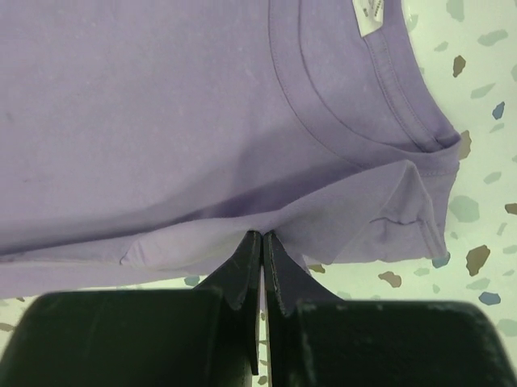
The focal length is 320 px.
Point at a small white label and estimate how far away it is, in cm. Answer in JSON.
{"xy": [370, 15], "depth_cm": 20.6}
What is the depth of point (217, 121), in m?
0.246
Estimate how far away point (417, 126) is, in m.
0.221
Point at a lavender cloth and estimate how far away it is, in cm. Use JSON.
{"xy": [170, 128], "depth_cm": 25.5}
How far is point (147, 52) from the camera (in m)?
0.240
